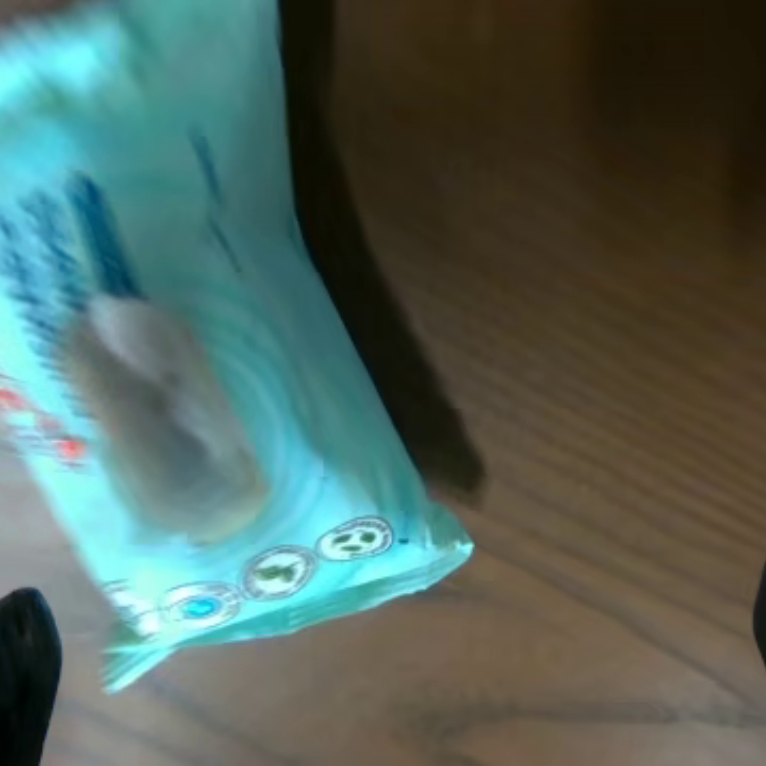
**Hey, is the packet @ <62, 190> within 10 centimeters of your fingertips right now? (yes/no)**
yes

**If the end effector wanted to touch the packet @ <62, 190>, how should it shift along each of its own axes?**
4.6 centimeters left, then 5.5 centimeters up, then 2.8 centimeters forward

